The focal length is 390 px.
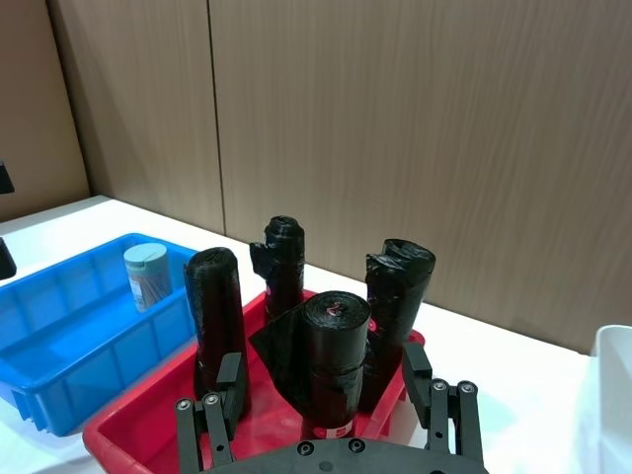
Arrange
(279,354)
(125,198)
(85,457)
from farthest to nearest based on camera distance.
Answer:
(125,198) → (85,457) → (279,354)

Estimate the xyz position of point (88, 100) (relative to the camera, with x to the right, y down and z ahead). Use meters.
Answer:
(-0.459, -0.280, 0.784)

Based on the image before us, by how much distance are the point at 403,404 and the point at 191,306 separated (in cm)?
23.3

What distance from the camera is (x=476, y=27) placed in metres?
0.397

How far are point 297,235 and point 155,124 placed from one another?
483mm

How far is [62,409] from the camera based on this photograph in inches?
12.94

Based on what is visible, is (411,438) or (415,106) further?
(415,106)

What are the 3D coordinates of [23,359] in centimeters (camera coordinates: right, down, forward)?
(-31.4, 13.2, 41.5)

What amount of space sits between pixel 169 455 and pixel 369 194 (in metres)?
0.377

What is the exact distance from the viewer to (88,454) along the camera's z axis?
12.84 inches

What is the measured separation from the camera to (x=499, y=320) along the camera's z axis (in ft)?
1.648

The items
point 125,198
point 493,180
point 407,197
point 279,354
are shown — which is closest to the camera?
point 279,354

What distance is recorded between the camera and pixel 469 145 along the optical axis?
44.3 cm

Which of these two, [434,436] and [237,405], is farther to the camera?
[237,405]

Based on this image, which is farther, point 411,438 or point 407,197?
point 407,197

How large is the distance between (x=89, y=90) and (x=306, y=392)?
0.789m

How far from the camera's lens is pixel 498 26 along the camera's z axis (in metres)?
0.387

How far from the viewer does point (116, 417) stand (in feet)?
0.919

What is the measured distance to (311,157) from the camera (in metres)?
0.562

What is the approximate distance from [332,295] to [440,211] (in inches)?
10.99

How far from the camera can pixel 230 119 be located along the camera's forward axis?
616 mm

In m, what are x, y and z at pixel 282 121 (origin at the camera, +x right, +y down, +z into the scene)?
(-0.045, -0.168, 0.565)

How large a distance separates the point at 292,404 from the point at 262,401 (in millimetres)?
132
